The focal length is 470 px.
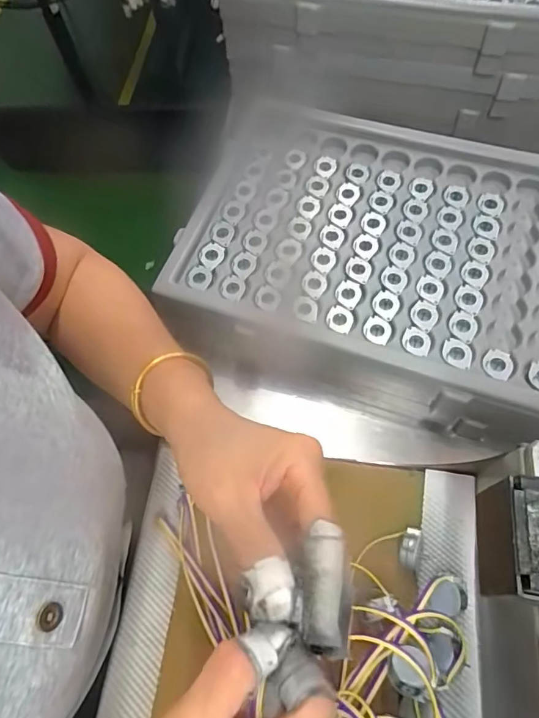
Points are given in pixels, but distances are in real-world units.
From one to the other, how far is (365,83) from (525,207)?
0.23m

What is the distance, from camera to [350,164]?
0.52 m

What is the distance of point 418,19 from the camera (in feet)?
1.55

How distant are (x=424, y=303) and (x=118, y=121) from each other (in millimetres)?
826

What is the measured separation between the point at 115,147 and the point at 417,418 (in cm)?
84.5

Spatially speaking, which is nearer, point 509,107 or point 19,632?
point 19,632

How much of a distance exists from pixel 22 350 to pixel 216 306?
0.22 metres

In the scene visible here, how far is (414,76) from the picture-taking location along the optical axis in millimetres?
528

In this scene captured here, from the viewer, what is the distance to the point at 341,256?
473mm

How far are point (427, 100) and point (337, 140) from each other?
0.12 metres

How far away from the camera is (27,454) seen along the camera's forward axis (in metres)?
0.22

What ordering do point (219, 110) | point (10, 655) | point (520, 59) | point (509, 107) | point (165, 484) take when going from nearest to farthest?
point (10, 655)
point (165, 484)
point (520, 59)
point (509, 107)
point (219, 110)

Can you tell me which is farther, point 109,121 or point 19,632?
point 109,121

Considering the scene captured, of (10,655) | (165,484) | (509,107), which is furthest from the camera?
(509,107)

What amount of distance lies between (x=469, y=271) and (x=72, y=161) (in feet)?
2.90

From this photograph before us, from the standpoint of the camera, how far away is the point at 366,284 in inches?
17.90

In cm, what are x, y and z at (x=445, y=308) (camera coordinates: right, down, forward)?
(16.4, -4.8, 43.7)

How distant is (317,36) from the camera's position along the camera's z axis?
0.51m

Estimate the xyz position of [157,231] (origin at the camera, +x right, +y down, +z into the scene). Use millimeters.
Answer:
(-245, -284, 1039)

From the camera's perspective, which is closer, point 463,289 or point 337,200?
point 463,289

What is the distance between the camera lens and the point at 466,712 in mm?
326

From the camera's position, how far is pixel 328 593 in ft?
0.65

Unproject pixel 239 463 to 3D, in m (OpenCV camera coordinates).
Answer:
(-0.014, 0.049, 0.227)
